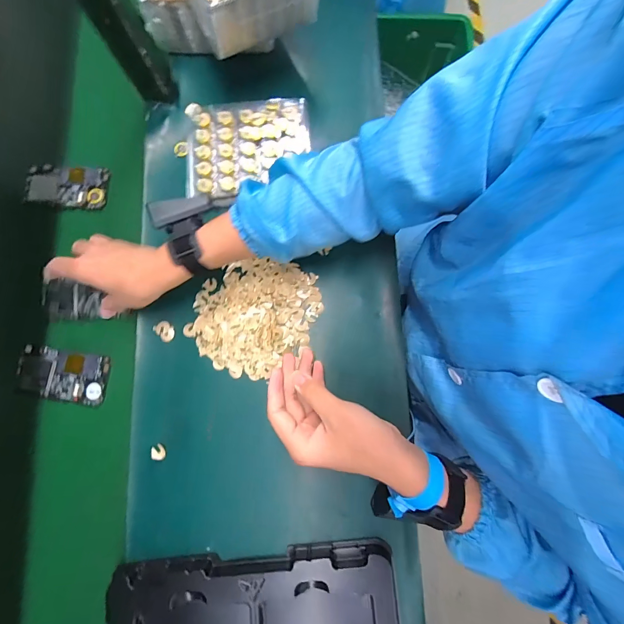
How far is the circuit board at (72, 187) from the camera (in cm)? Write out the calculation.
Endpoints: (25, 186), (108, 190)
Physical span: about 12.4 cm
Span in pixels = sqrt((108 - 25)^2 + (190 - 186)^2) = 83 px
Focal length: about 330 px
Distance from the camera = focal length * physical span / span in pixels = 330 * 12.4 / 83 = 49.3 cm
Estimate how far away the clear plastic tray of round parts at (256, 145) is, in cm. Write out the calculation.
Endpoints: (186, 147), (311, 147)
Physical span: about 17.7 cm
Span in pixels = 311 - 186 = 125 px
Distance from the camera = focal length * physical span / span in pixels = 330 * 17.7 / 125 = 46.7 cm
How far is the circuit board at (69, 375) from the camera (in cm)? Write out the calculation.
Endpoints: (17, 368), (107, 383)
Physical span: about 12.3 cm
Span in pixels = sqrt((107 - 17)^2 + (383 - 368)^2) = 91 px
Distance from the camera = focal length * physical span / span in pixels = 330 * 12.3 / 91 = 44.6 cm
